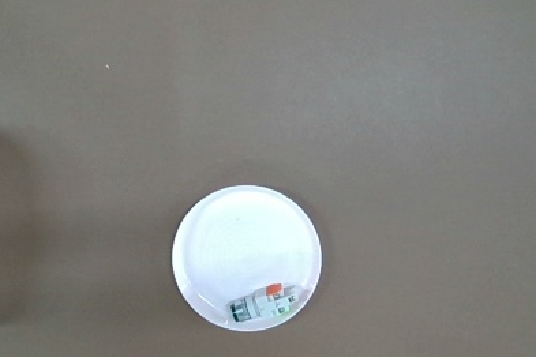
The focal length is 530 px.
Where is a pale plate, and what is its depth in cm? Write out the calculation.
Location: (229, 237)
Endpoints: (172, 258), (321, 258)
Apparent size = 321 - 172 = 149 px
Physical size ~ 18.5 cm
Depth = focal length * physical size / apparent size = 530 * 18.5 / 149 = 65.8 cm
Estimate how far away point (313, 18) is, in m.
0.637
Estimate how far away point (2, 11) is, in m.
0.641
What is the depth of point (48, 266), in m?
0.677
